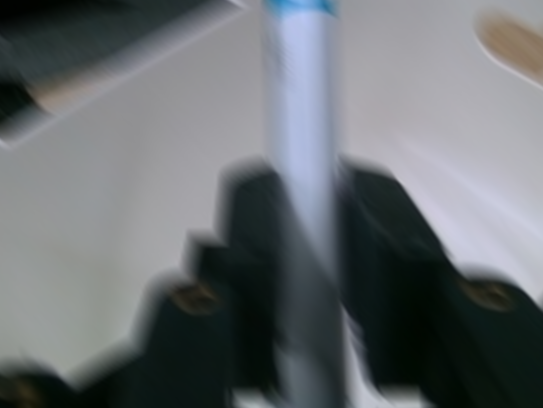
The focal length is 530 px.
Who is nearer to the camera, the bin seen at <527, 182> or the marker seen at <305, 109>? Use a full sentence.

When the bin seen at <527, 182> and the marker seen at <305, 109> are compared by distance to the camera, the closer is the marker.

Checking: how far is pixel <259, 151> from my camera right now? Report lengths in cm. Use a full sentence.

The distance between the lens and pixel <259, 151> is 27.8 cm.

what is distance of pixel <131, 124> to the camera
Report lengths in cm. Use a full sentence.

The z-distance from the camera to pixel <131, 124> is 20.6 cm.

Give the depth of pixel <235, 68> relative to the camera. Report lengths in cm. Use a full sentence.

Pixel <235, 68> is at a depth of 22.8 cm.

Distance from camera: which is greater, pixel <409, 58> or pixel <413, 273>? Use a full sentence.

Comparing pixel <409, 58> with pixel <413, 273>, the object at greater depth is pixel <409, 58>.

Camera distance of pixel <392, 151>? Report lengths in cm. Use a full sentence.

Seen from the camera, pixel <392, 151> lies at a depth of 33.3 cm.

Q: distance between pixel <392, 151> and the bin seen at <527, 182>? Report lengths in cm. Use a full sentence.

The estimated distance from the bin seen at <527, 182> to pixel <392, 151> is 8.1 cm.

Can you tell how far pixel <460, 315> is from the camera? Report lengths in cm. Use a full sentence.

The distance from the camera to pixel <460, 315> is 6.5 cm.

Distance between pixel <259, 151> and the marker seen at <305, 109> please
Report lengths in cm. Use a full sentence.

Between pixel <259, 151> and the marker seen at <305, 109>, the distance is 18.2 cm.

